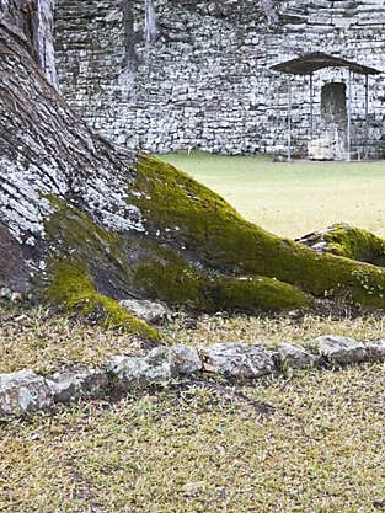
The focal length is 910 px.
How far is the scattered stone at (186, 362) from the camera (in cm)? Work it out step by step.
Endpoints: (170, 361), (202, 361)
Actual span ≈ 13.6 cm
Span in pixels = 202 - 170 = 32 px
Depth = focal length × actual span / span in pixels = 910 × 13.6 / 32 = 386.8 cm
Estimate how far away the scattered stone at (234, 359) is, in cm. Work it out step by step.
Endpoints: (204, 361), (276, 361)
Actual span ≈ 31.6 cm
Span in pixels = 276 - 204 = 72 px
Depth = focal length × actual span / span in pixels = 910 × 31.6 / 72 = 399.4 cm
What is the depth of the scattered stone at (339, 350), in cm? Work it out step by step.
Endpoints: (311, 346), (365, 346)
Actual span ≈ 25.2 cm
Span in pixels = 365 - 311 = 54 px
Depth = focal length × actual span / span in pixels = 910 × 25.2 / 54 = 424.7 cm
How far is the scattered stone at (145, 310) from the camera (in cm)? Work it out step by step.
Endpoints: (118, 302), (171, 315)
Actual span ≈ 27.0 cm
Span in pixels = √((171 - 118)² + (315 - 302)²) = 55 px
Depth = focal length × actual span / span in pixels = 910 × 27.0 / 55 = 446.7 cm
